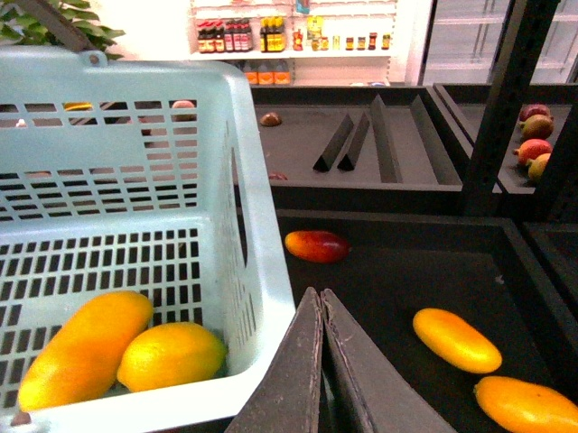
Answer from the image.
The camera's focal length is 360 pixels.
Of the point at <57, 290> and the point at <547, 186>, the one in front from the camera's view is the point at <57, 290>.
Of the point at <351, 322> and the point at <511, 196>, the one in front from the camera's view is the point at <351, 322>.
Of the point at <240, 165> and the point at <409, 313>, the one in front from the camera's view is the point at <240, 165>.
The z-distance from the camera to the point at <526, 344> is 54.5cm.
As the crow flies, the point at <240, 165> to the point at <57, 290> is 26.9cm.
